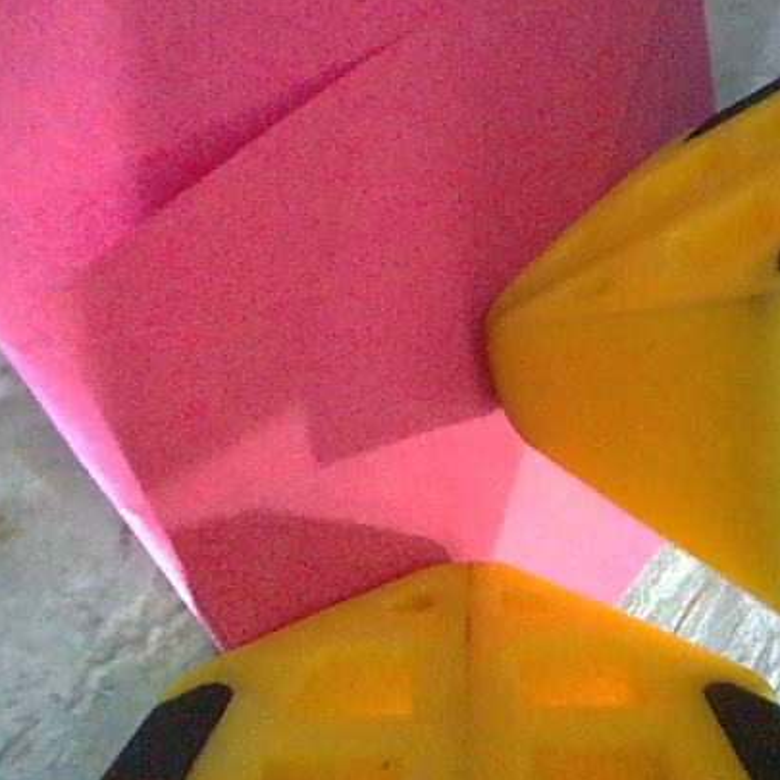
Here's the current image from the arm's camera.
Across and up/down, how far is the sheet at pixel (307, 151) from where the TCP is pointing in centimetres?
Left by 1.4 centimetres and up by 5.7 centimetres
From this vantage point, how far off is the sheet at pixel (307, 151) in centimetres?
About 6.7 centimetres
